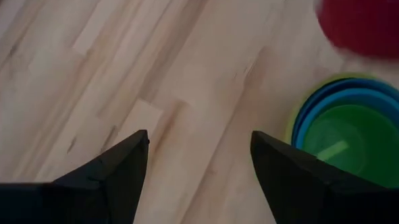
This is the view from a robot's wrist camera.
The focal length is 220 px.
Measured left/right from the fingertips, the small green bowl at (x=345, y=140) sits 19.4 centimetres right.
The small green bowl at (x=345, y=140) is at a depth of 27.6 centimetres.
